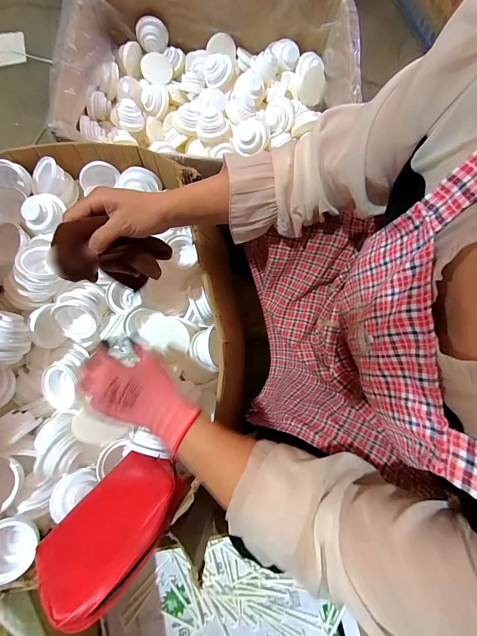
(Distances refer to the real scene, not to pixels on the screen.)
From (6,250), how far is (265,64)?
739 mm

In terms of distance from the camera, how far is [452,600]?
19.0 cm

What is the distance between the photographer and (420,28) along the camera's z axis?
0.967 metres

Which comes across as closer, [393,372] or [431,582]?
[431,582]

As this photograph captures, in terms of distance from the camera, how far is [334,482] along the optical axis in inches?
12.38

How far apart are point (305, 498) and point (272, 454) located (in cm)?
5.0

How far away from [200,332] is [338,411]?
0.833ft

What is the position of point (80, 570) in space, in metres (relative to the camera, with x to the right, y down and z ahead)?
(-0.188, 0.294, 0.358)

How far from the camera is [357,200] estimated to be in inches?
12.86

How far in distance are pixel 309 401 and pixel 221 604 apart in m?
0.602

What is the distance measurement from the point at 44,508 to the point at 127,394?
0.281 m

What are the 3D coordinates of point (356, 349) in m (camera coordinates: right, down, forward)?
(0.125, 0.031, 0.319)

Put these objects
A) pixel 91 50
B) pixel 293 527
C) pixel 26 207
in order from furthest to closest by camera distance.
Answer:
pixel 91 50
pixel 26 207
pixel 293 527

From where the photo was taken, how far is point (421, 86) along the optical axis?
0.205 m

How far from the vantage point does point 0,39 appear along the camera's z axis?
824 millimetres

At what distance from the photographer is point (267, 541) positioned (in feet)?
0.985

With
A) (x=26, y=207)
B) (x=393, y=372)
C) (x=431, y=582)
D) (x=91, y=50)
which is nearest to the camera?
(x=431, y=582)

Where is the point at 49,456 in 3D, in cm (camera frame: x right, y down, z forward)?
(-27.7, 19.8, 42.6)

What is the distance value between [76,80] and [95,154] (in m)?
0.190

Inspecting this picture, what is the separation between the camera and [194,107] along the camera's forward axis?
0.652 metres

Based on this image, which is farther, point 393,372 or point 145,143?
point 145,143

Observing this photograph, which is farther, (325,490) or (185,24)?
(185,24)

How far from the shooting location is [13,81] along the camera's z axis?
0.842 metres
